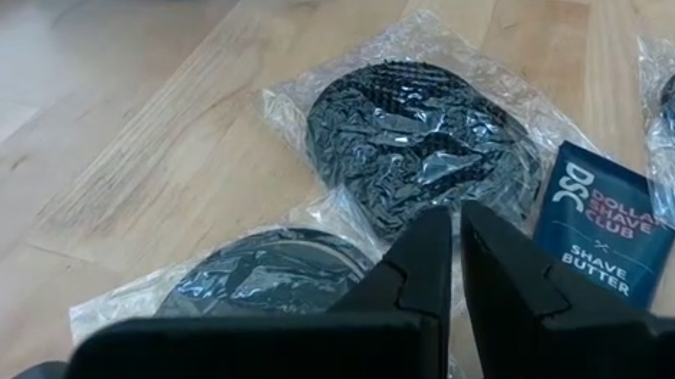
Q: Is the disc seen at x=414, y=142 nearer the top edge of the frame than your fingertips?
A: yes
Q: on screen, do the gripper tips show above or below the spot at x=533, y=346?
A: above
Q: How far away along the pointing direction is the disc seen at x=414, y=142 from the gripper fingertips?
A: ~7.0 cm
